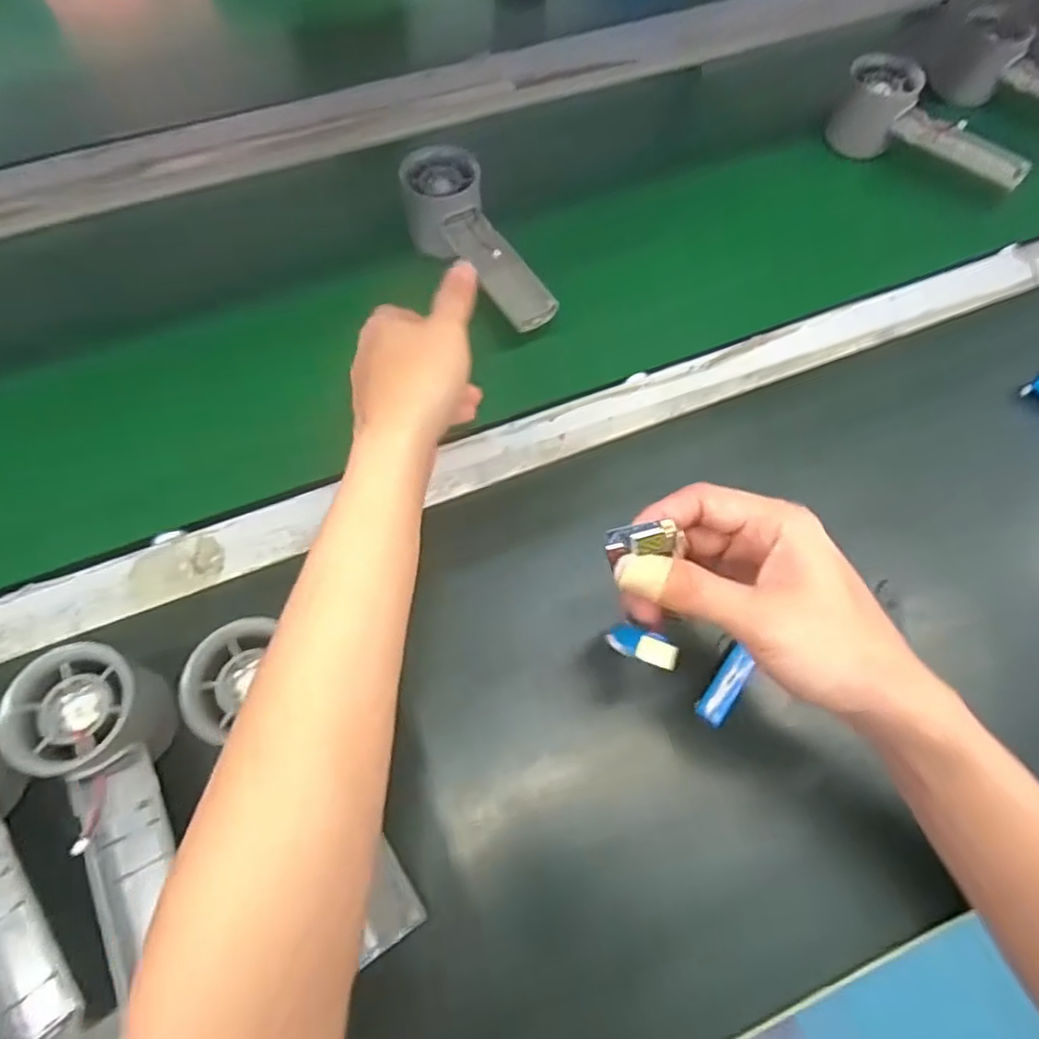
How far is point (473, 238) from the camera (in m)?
0.448
